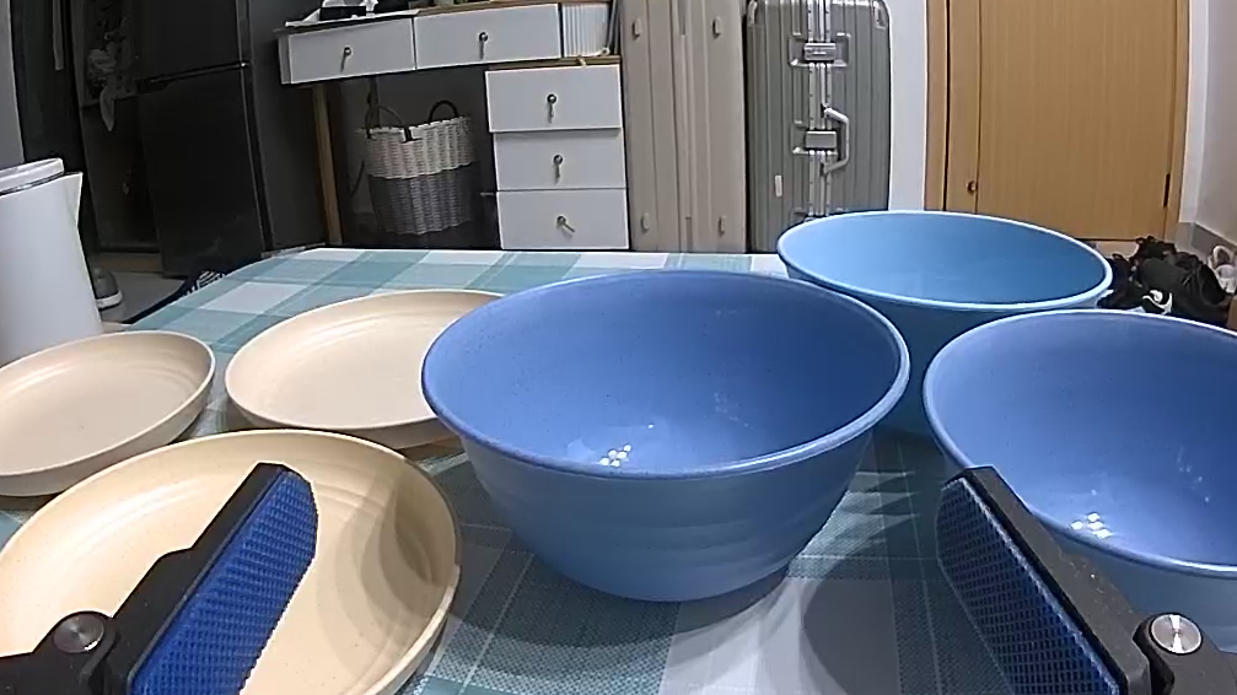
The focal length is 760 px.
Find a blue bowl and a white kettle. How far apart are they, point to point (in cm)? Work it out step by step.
Blue bowl: pixel (668, 431), depth ≈ 36.2 cm
White kettle: pixel (14, 220), depth ≈ 64.1 cm
Difference across the image ≈ 72.3 cm
Depth difference = 64.1 - 36.2 = 27.9 cm
Distance = √(difference across the image² + depth difference²) = √(72.3² + 27.9²) = 77.5 cm
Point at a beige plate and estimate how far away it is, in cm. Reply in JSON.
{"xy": [369, 608], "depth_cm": 26.1}
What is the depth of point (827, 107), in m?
1.95
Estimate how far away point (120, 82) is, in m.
2.42
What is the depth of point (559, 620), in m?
0.27
